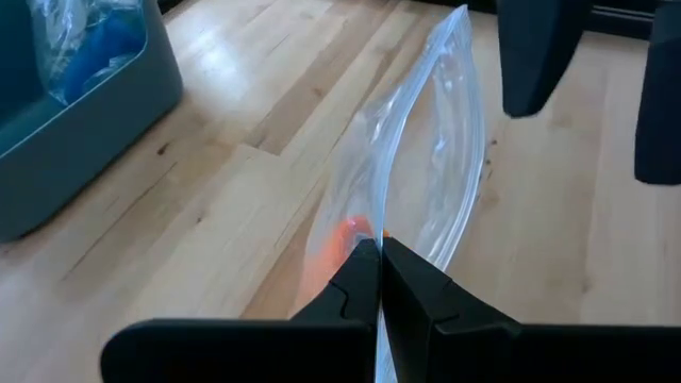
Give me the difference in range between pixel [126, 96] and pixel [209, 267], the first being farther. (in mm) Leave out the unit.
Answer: 45
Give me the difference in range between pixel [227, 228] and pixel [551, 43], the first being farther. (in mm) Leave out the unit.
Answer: 206
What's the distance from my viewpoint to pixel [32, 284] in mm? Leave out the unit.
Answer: 273
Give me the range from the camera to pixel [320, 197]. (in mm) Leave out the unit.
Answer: 302
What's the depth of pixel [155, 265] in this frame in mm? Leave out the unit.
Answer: 276
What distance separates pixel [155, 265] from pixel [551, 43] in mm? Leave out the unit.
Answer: 294
